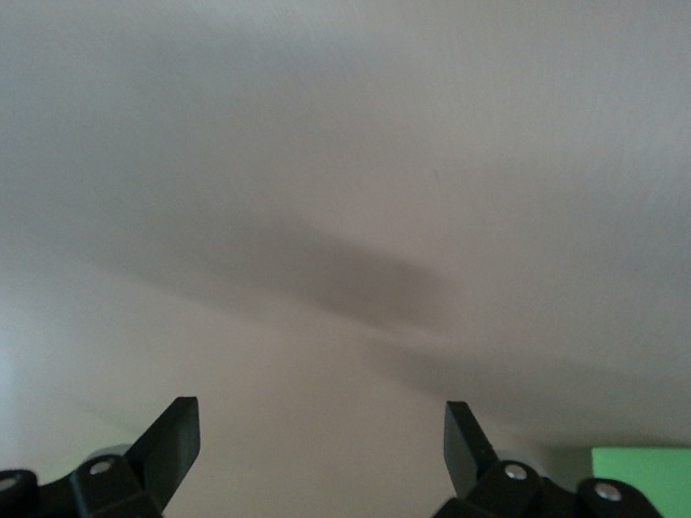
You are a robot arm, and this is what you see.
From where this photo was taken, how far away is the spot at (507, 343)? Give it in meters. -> 0.210 meters
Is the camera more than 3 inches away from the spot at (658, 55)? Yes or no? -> yes
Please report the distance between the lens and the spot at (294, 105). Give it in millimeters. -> 194 millimeters
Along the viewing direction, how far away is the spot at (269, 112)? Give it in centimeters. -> 19.8 centimeters
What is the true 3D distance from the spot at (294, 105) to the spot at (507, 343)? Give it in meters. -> 0.156 meters
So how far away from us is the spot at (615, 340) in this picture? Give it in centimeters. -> 19.5 centimeters
